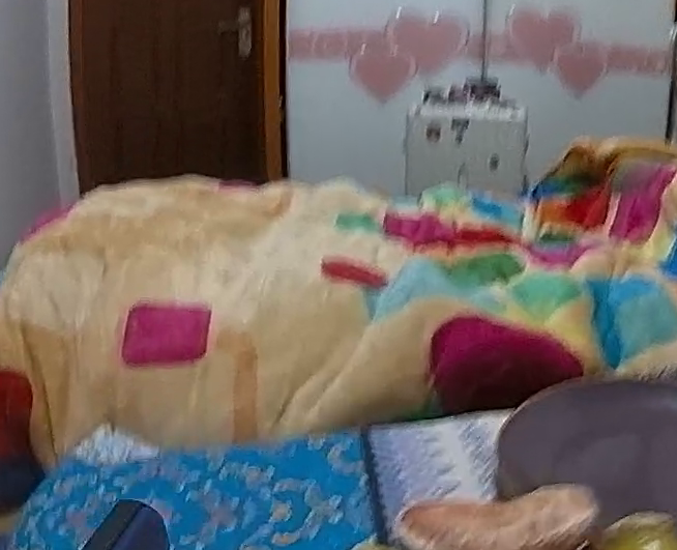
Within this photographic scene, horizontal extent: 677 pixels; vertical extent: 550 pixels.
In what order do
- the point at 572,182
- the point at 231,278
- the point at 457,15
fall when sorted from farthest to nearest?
the point at 457,15 > the point at 572,182 > the point at 231,278

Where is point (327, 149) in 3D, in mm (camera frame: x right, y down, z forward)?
(-43, -434, 2182)

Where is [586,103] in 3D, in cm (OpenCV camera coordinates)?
(88.6, -64.5, 214.5)

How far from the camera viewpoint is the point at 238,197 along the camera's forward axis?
3.472 ft

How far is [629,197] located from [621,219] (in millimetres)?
41

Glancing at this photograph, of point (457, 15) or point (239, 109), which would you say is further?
point (239, 109)

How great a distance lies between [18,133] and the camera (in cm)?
224.1

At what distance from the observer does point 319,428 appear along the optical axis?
0.547 metres

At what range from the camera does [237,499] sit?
1.117 ft

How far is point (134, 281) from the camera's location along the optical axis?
69.8cm

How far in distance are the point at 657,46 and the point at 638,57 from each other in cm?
10.3

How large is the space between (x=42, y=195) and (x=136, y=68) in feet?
2.190

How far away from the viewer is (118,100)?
2.641 m

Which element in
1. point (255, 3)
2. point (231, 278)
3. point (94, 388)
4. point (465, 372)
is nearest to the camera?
point (465, 372)

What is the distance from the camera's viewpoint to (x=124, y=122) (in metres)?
2.673

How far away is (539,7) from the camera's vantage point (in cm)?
204.1

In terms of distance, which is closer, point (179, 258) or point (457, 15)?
point (179, 258)

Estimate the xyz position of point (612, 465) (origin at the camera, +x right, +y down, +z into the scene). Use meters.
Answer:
(0.157, 0.110, 0.331)

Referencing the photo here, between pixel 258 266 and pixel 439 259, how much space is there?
0.268 metres

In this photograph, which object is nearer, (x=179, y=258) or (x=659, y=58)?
(x=179, y=258)

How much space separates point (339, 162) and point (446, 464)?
1.906 metres

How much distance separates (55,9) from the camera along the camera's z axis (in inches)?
97.13

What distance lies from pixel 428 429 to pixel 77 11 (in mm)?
2731
